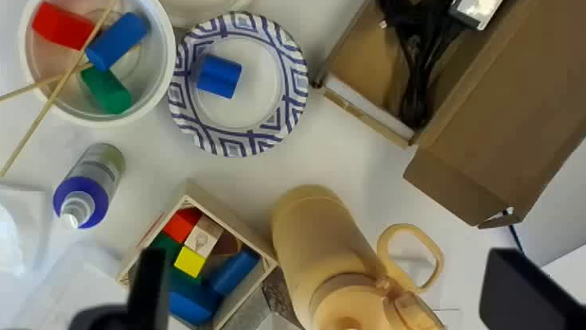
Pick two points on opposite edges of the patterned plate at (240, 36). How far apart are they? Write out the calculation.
Actual span ≈ 14.9 cm
Edges: (223, 156), (255, 15)
Span in pixels = √((255 − 223)² + (156 − 15)²) = 145 px
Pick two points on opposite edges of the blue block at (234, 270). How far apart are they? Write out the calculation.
Actual span ≈ 6.8 cm
Edges: (212, 290), (255, 253)
Span in pixels = √((255 − 212)² + (290 − 253)²) = 57 px
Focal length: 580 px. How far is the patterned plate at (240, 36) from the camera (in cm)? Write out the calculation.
Depth = focal length × actual span ÷ span in pixels = 580 × 14.9 ÷ 145 = 59.6 cm
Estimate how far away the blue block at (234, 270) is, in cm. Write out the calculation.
Depth = focal length × actual span ÷ span in pixels = 580 × 6.8 ÷ 57 = 69.2 cm
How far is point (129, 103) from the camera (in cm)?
59.3
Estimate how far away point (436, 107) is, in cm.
63.4
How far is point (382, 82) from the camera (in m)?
0.638
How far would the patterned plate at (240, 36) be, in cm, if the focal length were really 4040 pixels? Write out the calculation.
Depth = focal length × actual span ÷ span in pixels = 4040 × 14.9 ÷ 145 = 415.1 cm
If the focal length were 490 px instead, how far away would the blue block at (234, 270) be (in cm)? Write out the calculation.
Depth = focal length × actual span ÷ span in pixels = 490 × 6.8 ÷ 57 = 58.5 cm
